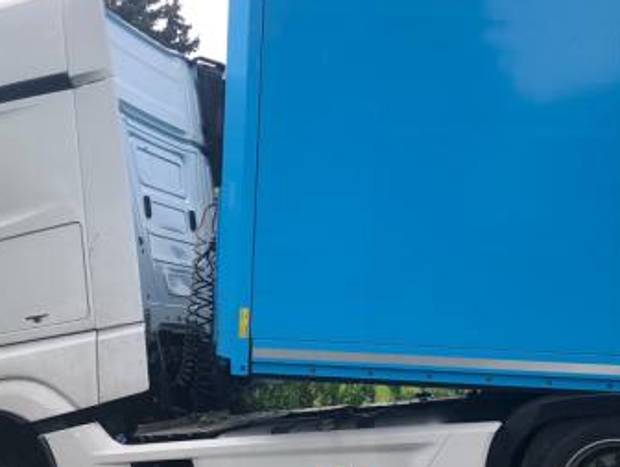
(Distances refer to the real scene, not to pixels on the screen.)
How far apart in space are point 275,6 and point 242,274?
1260 millimetres

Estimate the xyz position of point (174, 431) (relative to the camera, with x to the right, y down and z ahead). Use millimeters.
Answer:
(-694, 1010, 5170)

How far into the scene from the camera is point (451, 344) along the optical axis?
15.3 ft

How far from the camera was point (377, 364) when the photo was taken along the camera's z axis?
4.71 m

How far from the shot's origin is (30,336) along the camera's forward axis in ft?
17.0

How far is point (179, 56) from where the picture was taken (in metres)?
6.58

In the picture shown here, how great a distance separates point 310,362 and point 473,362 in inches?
29.3

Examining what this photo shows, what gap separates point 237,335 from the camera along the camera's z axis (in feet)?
15.7

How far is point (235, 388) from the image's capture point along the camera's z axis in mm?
5887

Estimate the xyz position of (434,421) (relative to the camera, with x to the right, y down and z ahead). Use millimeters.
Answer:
(607, 921, 4996)

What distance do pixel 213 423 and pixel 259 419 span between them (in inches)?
9.6

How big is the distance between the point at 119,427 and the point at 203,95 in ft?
8.29

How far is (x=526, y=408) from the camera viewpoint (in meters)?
4.72

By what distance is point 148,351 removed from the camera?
5.30m

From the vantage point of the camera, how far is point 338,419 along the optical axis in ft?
17.0

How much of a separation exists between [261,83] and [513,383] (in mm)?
1804

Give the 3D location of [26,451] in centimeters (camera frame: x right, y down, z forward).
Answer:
(-149, 114, 527)

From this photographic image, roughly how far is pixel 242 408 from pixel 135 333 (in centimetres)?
106
